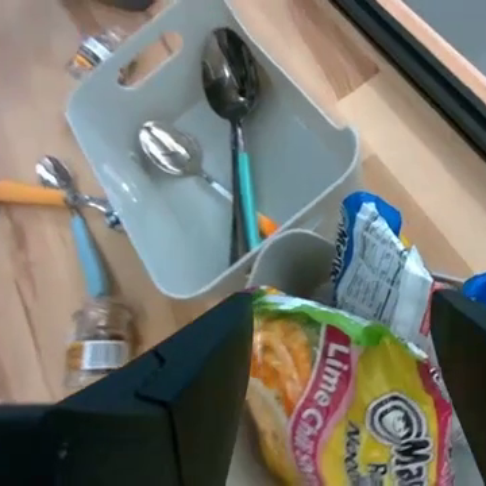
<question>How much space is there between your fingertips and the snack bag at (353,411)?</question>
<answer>7.9 cm</answer>
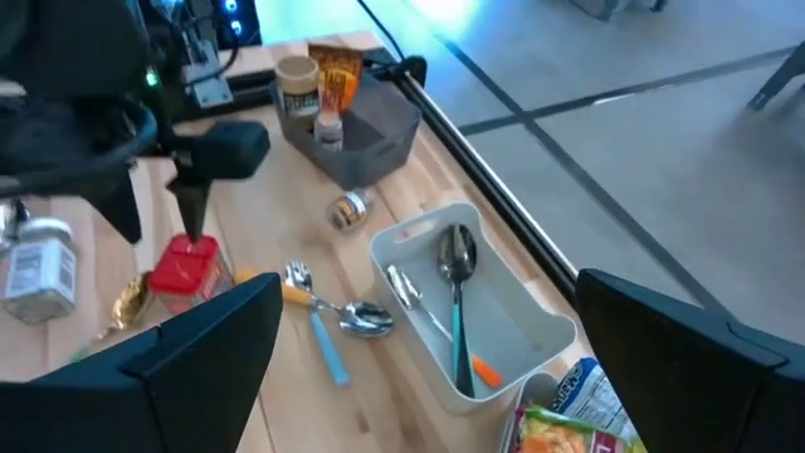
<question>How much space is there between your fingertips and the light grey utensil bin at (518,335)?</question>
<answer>38.2 cm</answer>
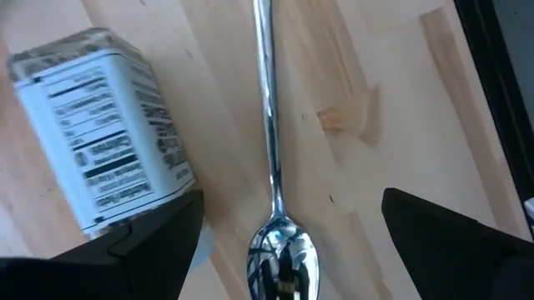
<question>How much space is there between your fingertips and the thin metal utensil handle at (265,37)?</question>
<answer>8.9 cm</answer>
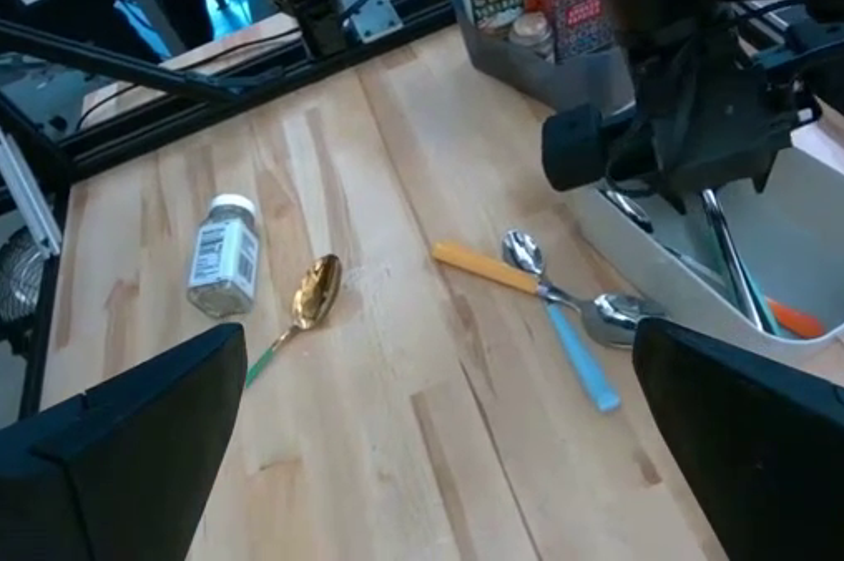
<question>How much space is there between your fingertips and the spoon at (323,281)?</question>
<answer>34.3 cm</answer>
